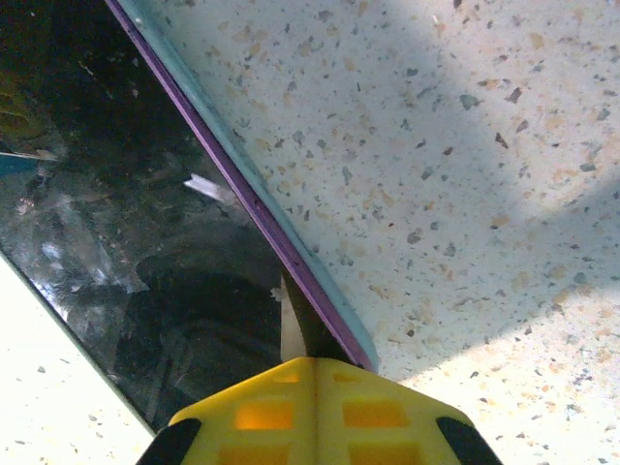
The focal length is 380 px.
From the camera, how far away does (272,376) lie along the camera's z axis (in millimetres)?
79

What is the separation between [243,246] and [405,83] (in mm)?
57

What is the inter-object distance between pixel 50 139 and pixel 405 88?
0.094 m

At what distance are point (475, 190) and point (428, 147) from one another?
16 millimetres

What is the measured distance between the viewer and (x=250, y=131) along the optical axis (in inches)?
3.73

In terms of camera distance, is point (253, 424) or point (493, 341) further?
point (493, 341)

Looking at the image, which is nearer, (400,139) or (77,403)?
(400,139)

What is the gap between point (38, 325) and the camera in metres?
0.121

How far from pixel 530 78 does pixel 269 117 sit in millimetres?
60

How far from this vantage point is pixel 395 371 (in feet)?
0.358

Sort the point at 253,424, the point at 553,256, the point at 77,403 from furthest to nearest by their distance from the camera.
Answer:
the point at 77,403 → the point at 553,256 → the point at 253,424

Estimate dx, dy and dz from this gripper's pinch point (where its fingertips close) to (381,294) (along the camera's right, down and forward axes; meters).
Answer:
(0.018, -0.019, 0.010)

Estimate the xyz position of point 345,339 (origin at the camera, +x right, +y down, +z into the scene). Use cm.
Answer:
(0.9, 2.7, 9.8)

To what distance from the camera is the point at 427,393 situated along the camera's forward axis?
0.360 feet

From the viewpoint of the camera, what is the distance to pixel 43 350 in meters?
0.123

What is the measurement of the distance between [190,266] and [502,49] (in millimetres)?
94

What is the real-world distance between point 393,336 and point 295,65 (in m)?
0.075

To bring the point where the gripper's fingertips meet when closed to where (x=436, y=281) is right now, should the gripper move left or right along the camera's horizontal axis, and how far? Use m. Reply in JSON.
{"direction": "right", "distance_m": 0.032}

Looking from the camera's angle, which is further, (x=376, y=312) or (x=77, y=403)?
(x=77, y=403)

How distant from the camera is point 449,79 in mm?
86

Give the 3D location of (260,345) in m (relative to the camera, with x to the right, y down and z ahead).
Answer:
(-0.015, 0.031, 0.109)

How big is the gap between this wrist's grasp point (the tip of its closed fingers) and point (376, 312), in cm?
2.4

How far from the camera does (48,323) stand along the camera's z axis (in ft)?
0.393

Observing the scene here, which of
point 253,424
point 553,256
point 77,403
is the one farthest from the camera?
point 77,403

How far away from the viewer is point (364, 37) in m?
0.086

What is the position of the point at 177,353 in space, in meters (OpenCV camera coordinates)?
(-0.041, 0.035, 0.115)

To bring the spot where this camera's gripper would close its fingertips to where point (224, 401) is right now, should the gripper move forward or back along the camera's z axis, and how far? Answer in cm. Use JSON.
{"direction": "back", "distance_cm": 2.4}
